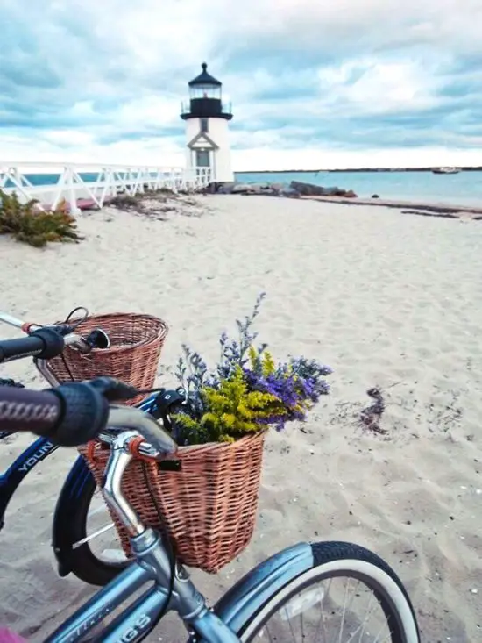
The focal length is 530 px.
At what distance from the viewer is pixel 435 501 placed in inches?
102

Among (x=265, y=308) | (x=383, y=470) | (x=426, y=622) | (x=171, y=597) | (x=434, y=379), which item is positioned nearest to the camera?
(x=171, y=597)

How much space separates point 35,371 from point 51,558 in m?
2.06

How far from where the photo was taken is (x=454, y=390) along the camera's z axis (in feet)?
12.1

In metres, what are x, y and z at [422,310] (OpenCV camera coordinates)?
(1.91, -0.12, 5.54)

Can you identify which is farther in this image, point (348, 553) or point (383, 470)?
point (383, 470)

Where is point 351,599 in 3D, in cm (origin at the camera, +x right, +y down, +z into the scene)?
(35, 88, 167)

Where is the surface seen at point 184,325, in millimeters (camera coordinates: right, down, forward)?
(-540, 42, 5043)

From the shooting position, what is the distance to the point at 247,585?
1188 mm

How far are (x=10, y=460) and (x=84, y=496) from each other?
139 cm

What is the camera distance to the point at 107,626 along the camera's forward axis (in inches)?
43.2

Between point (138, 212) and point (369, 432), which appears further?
point (138, 212)

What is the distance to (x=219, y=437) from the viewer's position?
49.4 inches

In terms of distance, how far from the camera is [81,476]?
1.79 metres

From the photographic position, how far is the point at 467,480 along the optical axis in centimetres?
275

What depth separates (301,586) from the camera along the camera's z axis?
123 centimetres

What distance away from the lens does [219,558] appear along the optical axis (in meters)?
1.28

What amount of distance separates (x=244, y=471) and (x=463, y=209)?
19864 millimetres

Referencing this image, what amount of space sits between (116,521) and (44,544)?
1.35 meters

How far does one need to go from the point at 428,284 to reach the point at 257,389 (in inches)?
230

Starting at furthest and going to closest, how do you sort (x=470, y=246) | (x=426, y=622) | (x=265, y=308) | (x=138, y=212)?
(x=138, y=212) → (x=470, y=246) → (x=265, y=308) → (x=426, y=622)

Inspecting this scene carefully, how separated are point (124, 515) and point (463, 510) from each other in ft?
6.69

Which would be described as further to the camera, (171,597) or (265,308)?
(265,308)
